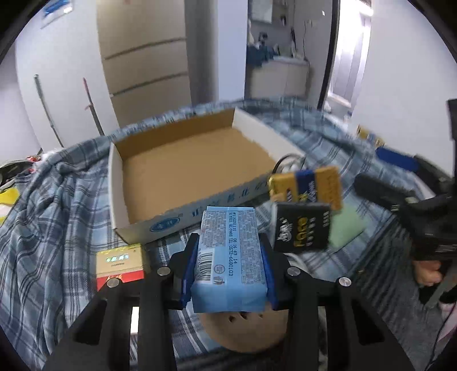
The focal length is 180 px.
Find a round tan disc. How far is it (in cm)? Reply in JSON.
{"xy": [240, 331], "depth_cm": 9.9}
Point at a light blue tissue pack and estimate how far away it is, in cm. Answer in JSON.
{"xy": [229, 282], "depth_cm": 8.0}
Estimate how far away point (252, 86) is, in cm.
134.0
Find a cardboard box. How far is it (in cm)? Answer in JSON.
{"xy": [172, 170], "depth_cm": 25.0}
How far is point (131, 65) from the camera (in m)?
0.700
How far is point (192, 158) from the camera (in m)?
0.270
